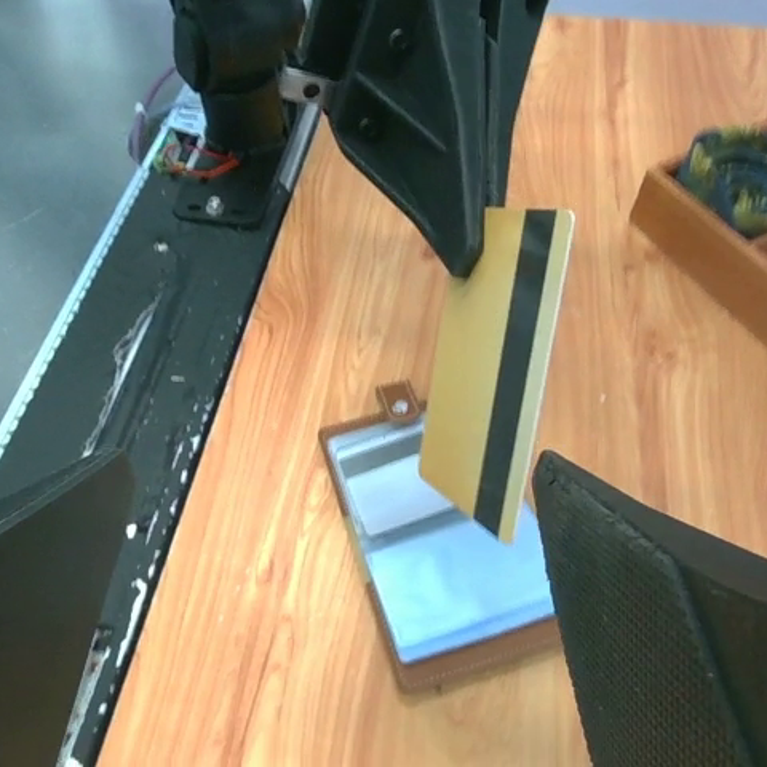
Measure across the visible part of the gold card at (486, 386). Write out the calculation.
Actual span ≈ 8.5 cm
Edge pixels: (463, 512), (519, 210)
Apparent span = √((519 - 463)² + (512 - 210)²) = 307 px
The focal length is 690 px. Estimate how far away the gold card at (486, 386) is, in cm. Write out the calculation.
Depth = focal length × actual span / apparent span = 690 × 8.5 / 307 = 19.1 cm
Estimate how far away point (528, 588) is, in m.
0.351
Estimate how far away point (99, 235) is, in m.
0.521
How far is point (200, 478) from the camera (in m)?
0.408
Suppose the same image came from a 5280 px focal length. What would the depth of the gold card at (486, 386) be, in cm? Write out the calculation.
Depth = focal length × actual span / apparent span = 5280 × 8.5 / 307 = 146.2 cm
